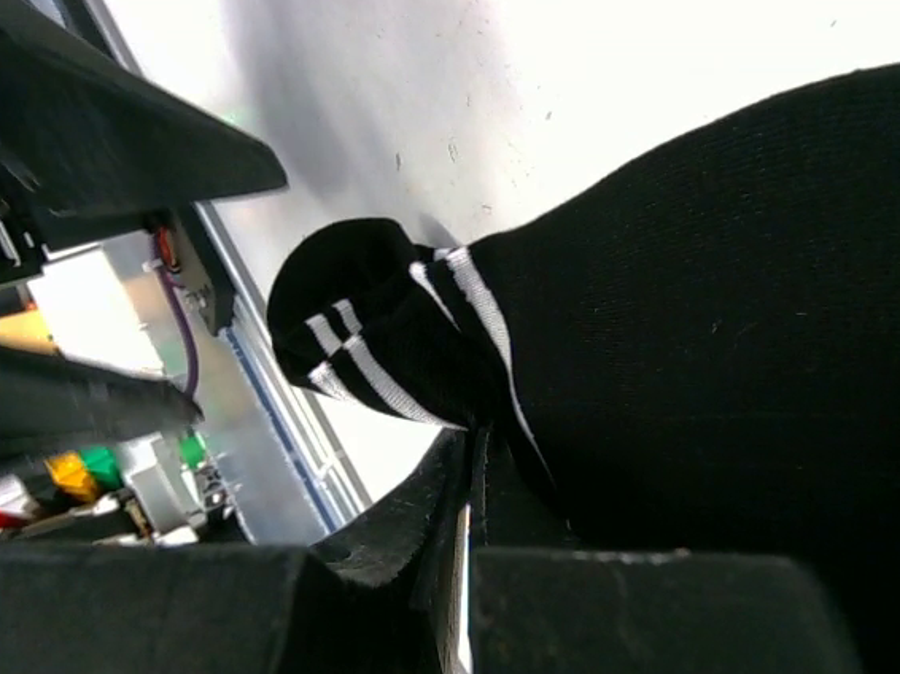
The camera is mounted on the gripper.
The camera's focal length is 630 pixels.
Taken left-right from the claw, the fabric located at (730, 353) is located 4 centimeters right.
